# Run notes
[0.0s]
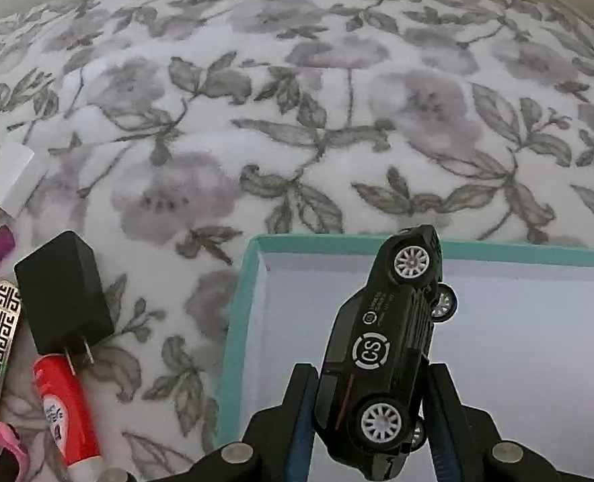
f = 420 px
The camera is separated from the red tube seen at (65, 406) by 0.160m.
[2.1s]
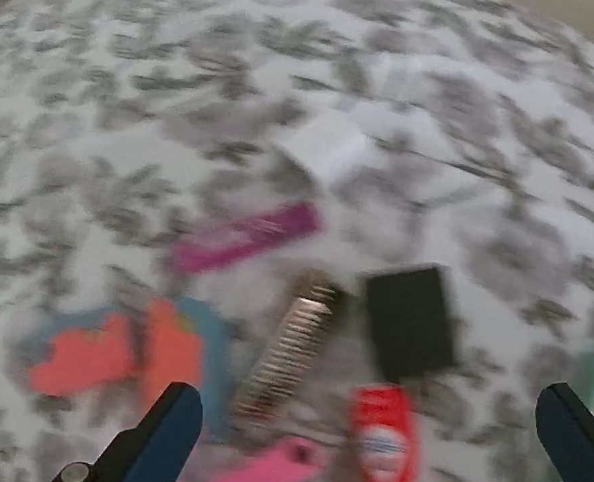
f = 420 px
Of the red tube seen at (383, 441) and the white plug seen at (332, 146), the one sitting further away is the white plug.
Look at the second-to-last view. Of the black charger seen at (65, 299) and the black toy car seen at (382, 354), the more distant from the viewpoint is the black charger.
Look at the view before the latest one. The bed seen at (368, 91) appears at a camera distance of 0.256m.
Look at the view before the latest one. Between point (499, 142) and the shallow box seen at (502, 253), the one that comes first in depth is the shallow box seen at (502, 253).
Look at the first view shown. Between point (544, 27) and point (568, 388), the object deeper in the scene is point (544, 27).
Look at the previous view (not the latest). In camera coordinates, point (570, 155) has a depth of 0.228m.
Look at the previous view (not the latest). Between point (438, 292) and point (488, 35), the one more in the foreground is point (438, 292).
